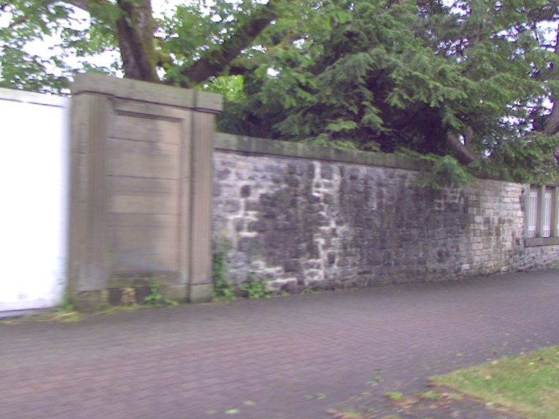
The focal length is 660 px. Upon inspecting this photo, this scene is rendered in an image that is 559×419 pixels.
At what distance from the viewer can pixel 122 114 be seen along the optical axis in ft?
23.8

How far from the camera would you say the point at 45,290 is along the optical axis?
689 cm

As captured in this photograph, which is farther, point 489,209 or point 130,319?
point 489,209

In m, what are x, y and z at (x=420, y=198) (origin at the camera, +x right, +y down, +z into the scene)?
(2.45, -0.19, 11.76)

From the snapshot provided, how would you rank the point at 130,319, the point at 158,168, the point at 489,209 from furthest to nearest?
the point at 489,209 > the point at 158,168 > the point at 130,319

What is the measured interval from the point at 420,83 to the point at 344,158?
3075mm

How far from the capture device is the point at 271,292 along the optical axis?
904cm

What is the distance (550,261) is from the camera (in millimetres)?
16516

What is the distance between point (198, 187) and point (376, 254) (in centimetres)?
400

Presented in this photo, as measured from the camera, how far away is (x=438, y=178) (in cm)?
1134

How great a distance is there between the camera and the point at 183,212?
782 cm

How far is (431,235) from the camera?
12053 millimetres

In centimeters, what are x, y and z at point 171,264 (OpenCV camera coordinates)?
(-128, 63, 775)

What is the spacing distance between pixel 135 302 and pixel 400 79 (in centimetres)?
611

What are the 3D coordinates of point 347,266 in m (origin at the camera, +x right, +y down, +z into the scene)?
(1.04, 0.86, 10.31)

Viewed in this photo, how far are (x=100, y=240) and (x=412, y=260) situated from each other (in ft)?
20.5

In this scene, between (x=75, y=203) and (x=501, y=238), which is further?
(x=501, y=238)

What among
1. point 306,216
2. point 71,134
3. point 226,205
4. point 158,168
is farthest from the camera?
point 306,216

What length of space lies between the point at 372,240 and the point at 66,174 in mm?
5352

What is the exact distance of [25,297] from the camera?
22.0 ft

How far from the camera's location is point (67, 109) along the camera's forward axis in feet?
23.1

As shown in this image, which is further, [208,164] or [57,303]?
[208,164]

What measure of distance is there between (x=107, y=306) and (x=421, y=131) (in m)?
9.32
